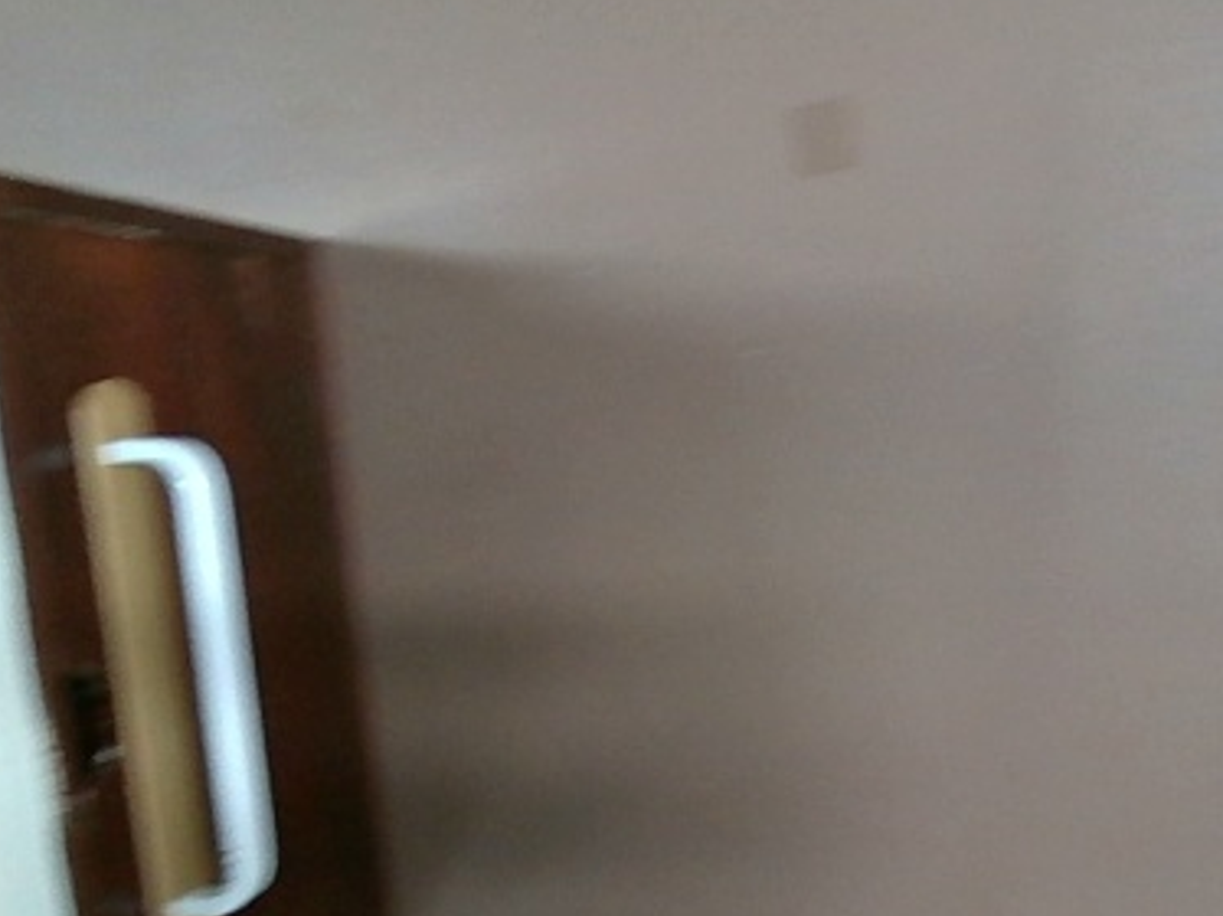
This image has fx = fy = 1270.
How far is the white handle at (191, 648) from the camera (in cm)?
44.1
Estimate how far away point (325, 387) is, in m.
0.57
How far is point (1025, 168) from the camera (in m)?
0.51
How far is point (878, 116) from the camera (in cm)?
51.5
